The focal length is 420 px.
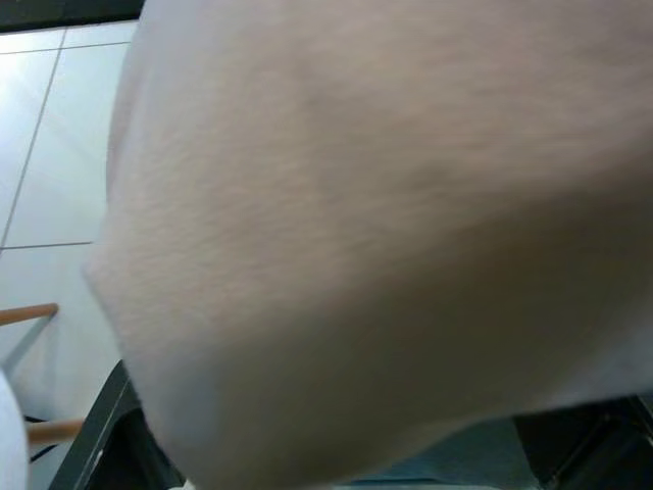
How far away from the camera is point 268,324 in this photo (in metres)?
0.046

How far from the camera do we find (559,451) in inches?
2.91

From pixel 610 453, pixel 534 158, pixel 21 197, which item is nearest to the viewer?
pixel 534 158

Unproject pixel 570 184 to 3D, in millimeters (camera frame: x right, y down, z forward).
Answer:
(26, -6, 45)

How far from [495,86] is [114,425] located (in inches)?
2.75

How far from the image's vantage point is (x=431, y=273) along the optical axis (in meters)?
0.043

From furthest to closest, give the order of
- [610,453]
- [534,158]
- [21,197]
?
[21,197] > [610,453] > [534,158]

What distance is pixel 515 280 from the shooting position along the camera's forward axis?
4.4 cm

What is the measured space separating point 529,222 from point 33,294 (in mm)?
951

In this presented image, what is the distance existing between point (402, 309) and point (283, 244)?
14 millimetres

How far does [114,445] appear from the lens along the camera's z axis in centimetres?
6.4

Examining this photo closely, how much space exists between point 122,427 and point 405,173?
5.8cm

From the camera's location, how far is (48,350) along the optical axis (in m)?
0.749

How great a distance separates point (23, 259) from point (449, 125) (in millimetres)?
984

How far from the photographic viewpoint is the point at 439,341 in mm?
45

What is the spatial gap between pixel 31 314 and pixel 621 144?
2.906 feet

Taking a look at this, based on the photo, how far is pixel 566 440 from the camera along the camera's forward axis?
0.073 meters

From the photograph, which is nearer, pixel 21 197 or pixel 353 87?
pixel 353 87

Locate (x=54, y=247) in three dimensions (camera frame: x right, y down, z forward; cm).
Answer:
(-54.3, 0.7, 81.9)

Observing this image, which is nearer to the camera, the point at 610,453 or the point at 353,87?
the point at 353,87

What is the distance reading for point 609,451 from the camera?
0.216ft

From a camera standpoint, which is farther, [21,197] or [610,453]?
[21,197]

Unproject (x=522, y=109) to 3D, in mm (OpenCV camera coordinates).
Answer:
(20, -14, 43)
